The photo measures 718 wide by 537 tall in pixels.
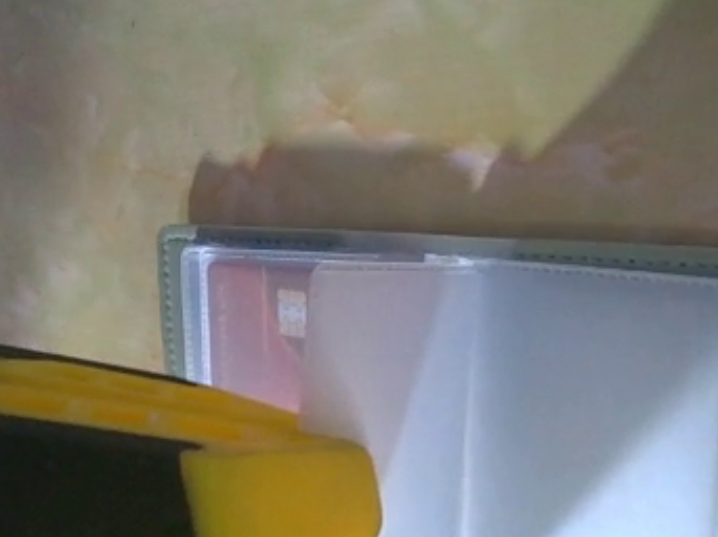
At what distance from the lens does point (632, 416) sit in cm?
14.7

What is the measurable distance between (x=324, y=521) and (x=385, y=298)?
39 mm

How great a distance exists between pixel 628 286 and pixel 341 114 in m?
0.077

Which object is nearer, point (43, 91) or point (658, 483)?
point (658, 483)

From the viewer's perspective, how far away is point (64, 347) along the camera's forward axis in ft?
0.856

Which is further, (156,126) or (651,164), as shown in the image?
(156,126)

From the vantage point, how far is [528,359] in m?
0.159

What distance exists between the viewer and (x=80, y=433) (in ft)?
0.320

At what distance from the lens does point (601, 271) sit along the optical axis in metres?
0.149

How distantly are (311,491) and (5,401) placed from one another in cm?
4.4

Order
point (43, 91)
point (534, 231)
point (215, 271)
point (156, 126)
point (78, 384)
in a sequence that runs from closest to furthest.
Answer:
1. point (78, 384)
2. point (534, 231)
3. point (215, 271)
4. point (156, 126)
5. point (43, 91)

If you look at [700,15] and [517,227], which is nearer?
[700,15]

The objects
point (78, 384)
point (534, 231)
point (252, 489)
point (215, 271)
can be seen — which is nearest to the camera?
point (252, 489)

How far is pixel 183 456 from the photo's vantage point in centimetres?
9.7

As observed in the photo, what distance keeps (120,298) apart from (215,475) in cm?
15.4

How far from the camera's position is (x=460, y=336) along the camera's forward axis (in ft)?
0.536

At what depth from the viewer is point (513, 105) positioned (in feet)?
0.539

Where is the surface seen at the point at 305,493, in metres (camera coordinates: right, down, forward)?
(-0.007, 0.031, 0.110)

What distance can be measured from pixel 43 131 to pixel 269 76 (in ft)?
0.306

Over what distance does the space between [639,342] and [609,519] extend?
0.114 feet

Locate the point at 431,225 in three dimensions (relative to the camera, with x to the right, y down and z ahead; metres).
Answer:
(0.016, -0.009, 0.178)

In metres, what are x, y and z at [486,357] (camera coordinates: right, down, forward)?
(0.026, 0.018, 0.164)

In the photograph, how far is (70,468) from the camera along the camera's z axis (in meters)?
0.094
